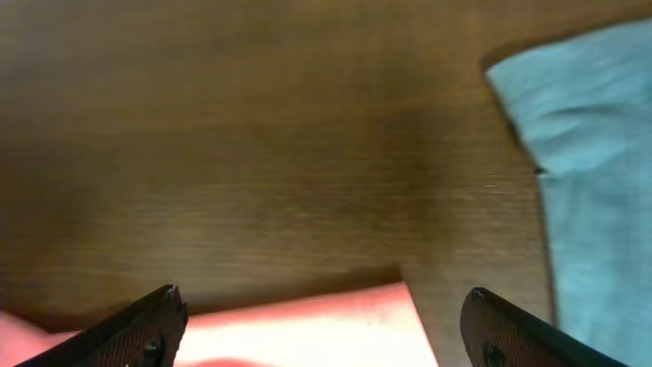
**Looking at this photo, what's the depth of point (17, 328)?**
18.0 cm

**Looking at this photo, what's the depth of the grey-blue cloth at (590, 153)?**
11.6 cm

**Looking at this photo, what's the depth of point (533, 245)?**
12.5 cm

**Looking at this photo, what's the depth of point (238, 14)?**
16.1 cm

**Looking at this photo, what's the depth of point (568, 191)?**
11.8 cm

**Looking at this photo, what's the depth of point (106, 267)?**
17.3 cm

